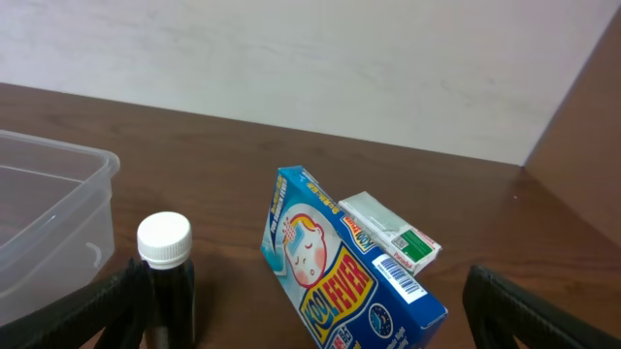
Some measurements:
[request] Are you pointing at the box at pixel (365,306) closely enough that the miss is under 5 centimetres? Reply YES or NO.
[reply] NO
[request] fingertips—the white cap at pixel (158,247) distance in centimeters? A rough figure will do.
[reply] 11 centimetres
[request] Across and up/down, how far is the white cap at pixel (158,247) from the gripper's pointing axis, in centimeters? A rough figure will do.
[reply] 8 centimetres to the left; 3 centimetres down
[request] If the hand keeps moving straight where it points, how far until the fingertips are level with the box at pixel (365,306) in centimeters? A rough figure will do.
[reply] 8 centimetres
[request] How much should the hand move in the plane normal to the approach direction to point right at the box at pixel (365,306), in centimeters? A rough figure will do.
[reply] 4 centimetres to the right; 9 centimetres down
